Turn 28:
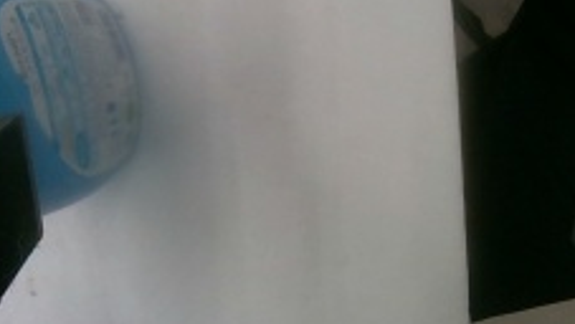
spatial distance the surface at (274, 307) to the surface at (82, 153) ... 14.1 centimetres
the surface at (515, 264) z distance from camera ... 40.4 centimetres
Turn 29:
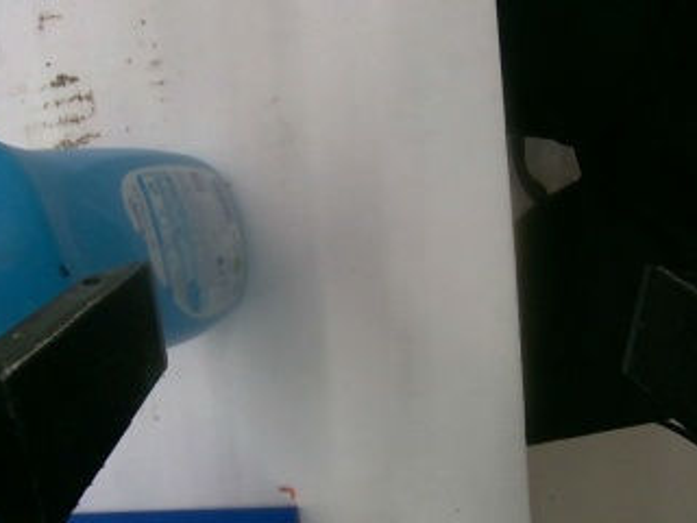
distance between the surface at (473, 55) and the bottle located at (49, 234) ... 21.6 centimetres
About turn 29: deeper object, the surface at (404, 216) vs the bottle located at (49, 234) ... the surface at (404, 216)
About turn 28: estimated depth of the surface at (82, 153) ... 18.4 centimetres
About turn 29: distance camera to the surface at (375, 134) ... 25.5 centimetres
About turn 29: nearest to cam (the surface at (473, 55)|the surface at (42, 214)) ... the surface at (42, 214)
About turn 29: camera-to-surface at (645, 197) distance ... 37.1 centimetres
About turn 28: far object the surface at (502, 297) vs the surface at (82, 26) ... the surface at (502, 297)
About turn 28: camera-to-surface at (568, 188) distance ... 38.8 centimetres
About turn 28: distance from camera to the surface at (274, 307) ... 28.4 centimetres
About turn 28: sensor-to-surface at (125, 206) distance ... 27.1 centimetres
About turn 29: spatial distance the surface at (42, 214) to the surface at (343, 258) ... 16.9 centimetres
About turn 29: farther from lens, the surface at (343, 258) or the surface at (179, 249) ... the surface at (343, 258)
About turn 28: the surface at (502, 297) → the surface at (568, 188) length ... 9.0 centimetres
